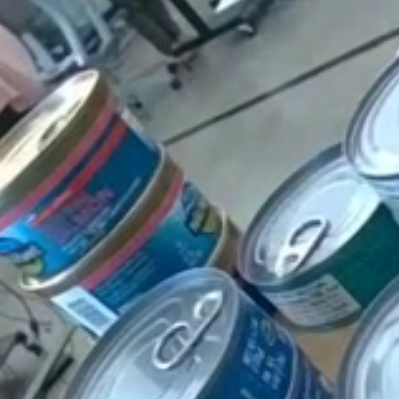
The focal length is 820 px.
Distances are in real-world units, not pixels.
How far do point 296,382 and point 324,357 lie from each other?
58 mm

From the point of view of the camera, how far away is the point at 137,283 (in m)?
0.338

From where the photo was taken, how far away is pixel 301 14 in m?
4.243

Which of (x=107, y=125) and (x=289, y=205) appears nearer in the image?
(x=107, y=125)

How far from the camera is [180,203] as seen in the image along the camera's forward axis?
34.2 cm

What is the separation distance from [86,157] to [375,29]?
10.728 ft

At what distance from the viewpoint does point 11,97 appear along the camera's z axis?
4782 millimetres

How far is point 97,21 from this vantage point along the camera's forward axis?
4.648 meters

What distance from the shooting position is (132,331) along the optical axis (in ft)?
1.009

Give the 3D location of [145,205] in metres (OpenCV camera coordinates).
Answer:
(-0.020, 0.003, 0.332)

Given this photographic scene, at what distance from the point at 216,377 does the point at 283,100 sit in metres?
3.378

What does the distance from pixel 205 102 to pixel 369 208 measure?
12.947ft

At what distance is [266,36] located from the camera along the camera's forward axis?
4.353 m

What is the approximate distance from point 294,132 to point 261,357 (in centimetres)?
300.8

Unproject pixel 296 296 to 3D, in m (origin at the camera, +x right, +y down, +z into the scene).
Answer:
(0.039, 0.038, 0.319)

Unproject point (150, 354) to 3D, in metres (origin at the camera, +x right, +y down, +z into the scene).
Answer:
(-0.016, 0.054, 0.284)

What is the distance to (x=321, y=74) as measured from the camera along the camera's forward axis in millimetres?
3478

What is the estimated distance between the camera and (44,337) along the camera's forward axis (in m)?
3.362

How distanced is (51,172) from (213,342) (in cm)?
10.2
